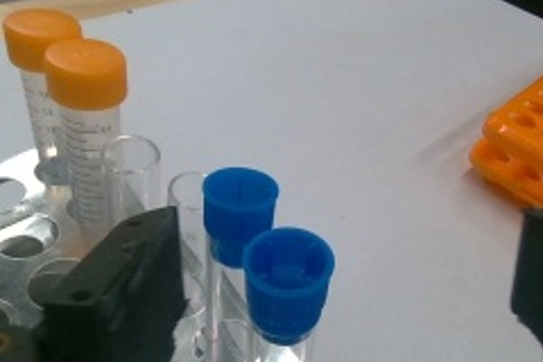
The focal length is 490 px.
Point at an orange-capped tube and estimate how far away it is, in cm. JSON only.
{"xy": [37, 28], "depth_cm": 13.9}
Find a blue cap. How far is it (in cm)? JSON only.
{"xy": [290, 259], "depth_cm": 7.7}
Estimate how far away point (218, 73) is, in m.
0.379
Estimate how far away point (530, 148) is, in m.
0.283
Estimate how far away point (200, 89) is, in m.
0.361
